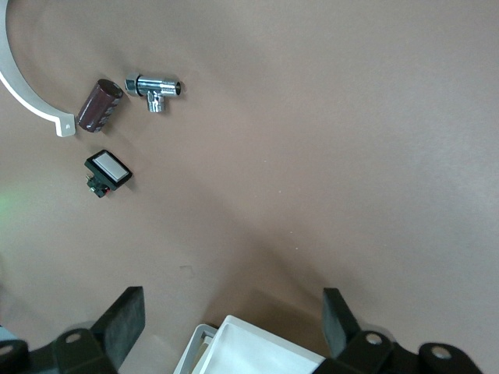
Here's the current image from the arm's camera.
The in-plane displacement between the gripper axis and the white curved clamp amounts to 9 inches left and 5 inches up.
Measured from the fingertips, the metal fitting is 10 inches away.
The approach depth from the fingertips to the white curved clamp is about 9 inches.
